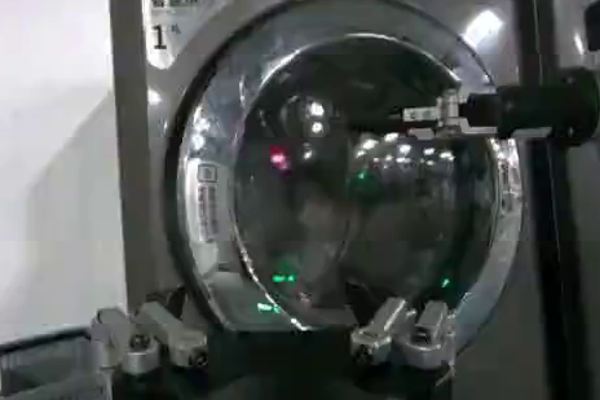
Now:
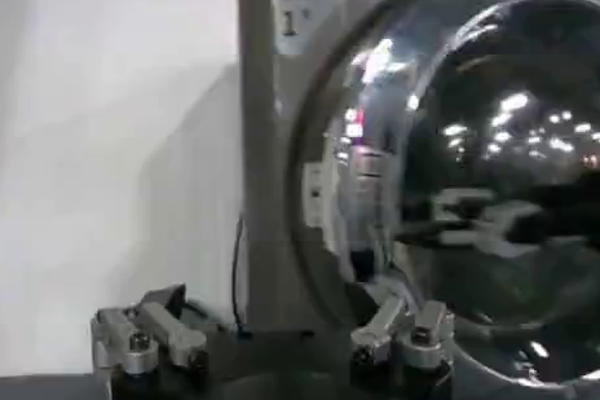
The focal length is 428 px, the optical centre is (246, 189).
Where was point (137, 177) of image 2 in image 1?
[23, 198]
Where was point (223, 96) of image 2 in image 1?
[114, 112]
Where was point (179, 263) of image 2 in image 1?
[72, 286]
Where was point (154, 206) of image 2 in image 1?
[43, 228]
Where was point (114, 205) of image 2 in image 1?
out of view
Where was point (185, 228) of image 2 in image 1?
[78, 249]
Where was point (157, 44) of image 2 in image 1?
[41, 59]
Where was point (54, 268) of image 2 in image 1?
out of view
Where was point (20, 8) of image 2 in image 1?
out of view
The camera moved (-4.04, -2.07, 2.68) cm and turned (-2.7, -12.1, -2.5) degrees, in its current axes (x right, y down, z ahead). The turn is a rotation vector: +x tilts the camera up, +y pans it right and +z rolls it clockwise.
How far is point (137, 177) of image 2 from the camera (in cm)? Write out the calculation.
In image 1: (23, 198)
Lens distortion: small
Without the rotation = (23, 198) rotated by (2.7, 12.1, 2.5) degrees = (128, 171)
Disparity in x = 128 - 137 = -9 px, too small to triangulate
Depth: about 139.8 cm
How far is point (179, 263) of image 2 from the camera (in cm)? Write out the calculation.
In image 1: (72, 286)
Lens distortion: small
Without the rotation = (72, 286) rotated by (2.7, 12.1, 2.5) degrees = (168, 255)
Disparity in x = 168 - 179 = -11 px
Pixels from centre = 168 - 246 = -78 px
Depth = (focal length * move right - pixels from centre * move ahead) / disparity = (428 * (-4.04) - (-78) * 2.68) / (-11) = (-1729.12 - (-209.04)) / (-11) = -1520.08 / (-11) = 138.2 cm
